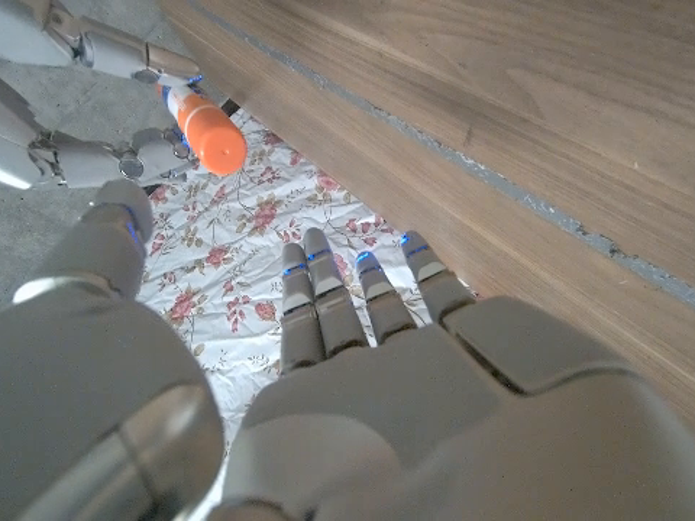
Distance from camera to point (x=533, y=298): does it exceed 200 mm? True or false? -> True.
What depth would a depth sensor at the camera report for the glue stick located at (x=207, y=130)? -> About 173 mm.
Is point (x=574, y=193) more than 400 mm from where the picture was taken? True or false? -> False.
Depth difference? point (x=94, y=103) vs. point (x=514, y=145). -> About 497 mm.
Looking at this photo, what's the depth of point (x=621, y=117)? -> About 182 mm.
What's the distance from my viewpoint to point (x=2, y=93)? -> About 170 mm.
What depth does the camera see point (x=367, y=74) at? -> About 322 mm.
